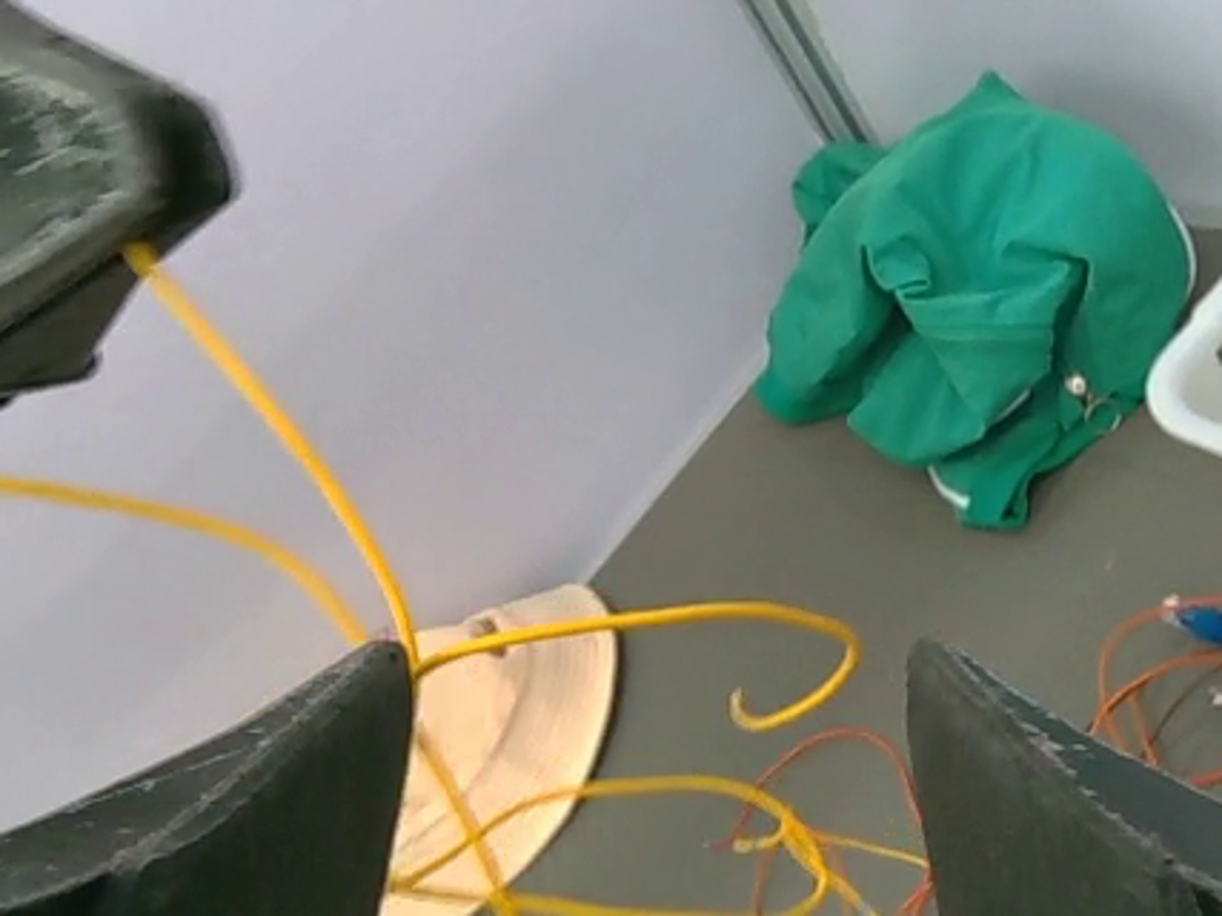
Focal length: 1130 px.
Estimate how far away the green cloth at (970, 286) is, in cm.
62.3
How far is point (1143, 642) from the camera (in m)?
0.550
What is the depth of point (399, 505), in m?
0.806
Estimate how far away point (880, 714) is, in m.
0.613
